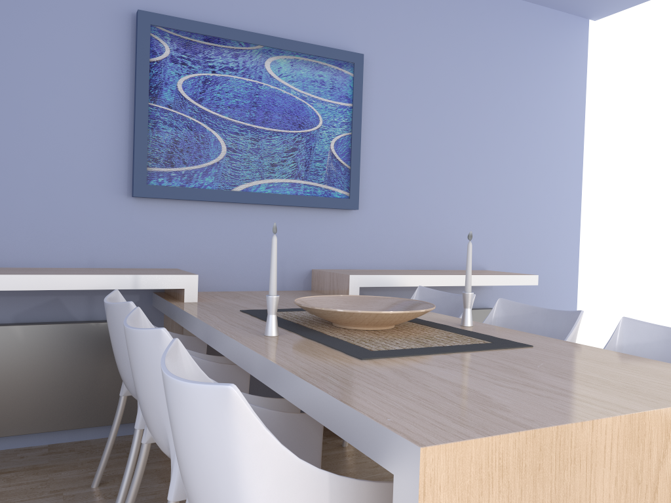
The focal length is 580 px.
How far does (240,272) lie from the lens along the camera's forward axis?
3.15 m

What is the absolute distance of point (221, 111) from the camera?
300 centimetres

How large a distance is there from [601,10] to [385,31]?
1.73m

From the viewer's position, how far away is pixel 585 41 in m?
4.27

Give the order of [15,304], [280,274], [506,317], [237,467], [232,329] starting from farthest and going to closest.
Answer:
[280,274] > [15,304] > [506,317] > [232,329] > [237,467]

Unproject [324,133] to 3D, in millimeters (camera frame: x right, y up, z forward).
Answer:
(-65, 662, 3271)

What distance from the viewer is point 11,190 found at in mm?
2650

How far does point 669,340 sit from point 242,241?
2.07 meters

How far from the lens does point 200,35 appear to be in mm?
2943

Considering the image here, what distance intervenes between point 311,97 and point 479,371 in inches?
87.4

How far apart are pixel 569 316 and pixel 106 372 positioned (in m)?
2.10

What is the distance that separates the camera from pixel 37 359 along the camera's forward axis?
2651 mm

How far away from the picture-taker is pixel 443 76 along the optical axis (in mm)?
3711

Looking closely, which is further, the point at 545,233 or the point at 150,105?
the point at 545,233

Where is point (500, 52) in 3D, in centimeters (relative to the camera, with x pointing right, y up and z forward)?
(112, 134, 392)

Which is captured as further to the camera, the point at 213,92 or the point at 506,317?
the point at 213,92

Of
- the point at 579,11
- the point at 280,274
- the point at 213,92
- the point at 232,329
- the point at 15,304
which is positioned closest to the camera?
the point at 232,329

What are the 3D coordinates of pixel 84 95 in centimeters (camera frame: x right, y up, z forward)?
(-120, 74, 277)

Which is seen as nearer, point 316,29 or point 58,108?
point 58,108

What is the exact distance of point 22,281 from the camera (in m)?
2.28

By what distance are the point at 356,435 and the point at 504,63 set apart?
350cm

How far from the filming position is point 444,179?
3745mm

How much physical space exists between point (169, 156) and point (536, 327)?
6.22 feet
